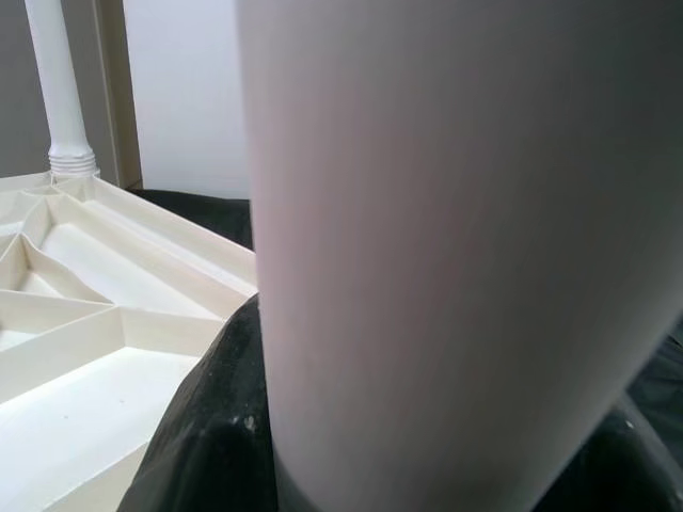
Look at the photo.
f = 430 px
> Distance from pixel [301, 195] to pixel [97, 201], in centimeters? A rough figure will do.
64
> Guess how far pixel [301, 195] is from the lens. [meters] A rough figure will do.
0.06
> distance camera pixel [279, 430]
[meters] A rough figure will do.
0.06
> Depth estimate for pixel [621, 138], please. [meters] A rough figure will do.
0.04
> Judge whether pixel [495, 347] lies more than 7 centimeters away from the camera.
No
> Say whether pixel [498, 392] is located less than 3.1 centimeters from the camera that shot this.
No
